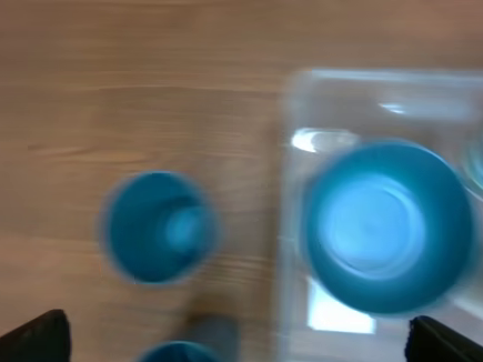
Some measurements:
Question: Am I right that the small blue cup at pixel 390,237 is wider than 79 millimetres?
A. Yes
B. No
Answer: A

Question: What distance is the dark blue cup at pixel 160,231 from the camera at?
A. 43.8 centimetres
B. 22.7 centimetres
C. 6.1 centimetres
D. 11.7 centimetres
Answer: A

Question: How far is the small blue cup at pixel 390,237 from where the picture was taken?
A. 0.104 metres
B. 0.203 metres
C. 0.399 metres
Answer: C

